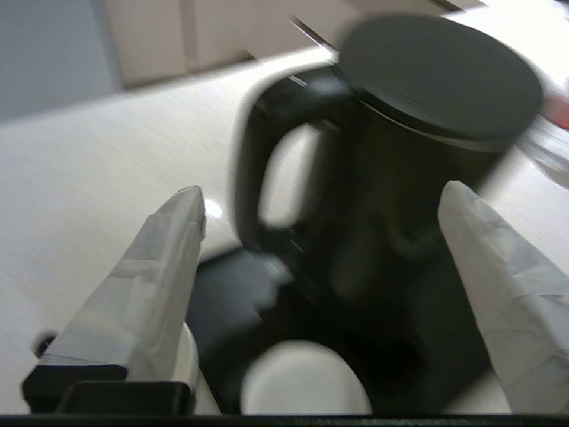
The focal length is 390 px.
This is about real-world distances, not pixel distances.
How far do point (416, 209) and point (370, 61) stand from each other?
93 mm

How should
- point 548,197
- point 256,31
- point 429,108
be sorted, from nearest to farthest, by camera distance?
point 429,108 < point 548,197 < point 256,31

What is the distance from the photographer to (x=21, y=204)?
1.438 ft

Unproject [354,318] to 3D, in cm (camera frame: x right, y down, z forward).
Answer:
(6.4, 9.6, 34.9)

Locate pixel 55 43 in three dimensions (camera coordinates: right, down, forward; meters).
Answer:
(-0.866, -0.642, 1.446)

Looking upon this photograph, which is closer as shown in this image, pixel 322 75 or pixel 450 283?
pixel 322 75

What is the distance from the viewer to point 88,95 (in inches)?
64.70

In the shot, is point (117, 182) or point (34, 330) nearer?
point (34, 330)

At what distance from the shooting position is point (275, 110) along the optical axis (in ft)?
0.666

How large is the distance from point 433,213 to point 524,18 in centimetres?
97.0

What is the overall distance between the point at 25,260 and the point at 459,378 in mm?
443

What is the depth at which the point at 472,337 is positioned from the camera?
375 mm

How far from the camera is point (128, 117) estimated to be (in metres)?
0.546

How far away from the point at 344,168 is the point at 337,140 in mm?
20

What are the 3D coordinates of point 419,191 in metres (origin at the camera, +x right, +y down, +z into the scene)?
(0.080, -0.013, 0.226)

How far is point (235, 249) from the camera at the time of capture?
417 mm

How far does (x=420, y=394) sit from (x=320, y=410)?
93 millimetres

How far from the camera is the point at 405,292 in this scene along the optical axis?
1.054 feet

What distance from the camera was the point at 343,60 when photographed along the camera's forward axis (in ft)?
0.713

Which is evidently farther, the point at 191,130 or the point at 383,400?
the point at 191,130

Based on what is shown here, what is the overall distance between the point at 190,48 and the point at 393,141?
1.782 metres

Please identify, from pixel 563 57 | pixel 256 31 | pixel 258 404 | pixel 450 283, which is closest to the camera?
pixel 258 404

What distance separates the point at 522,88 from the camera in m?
0.228
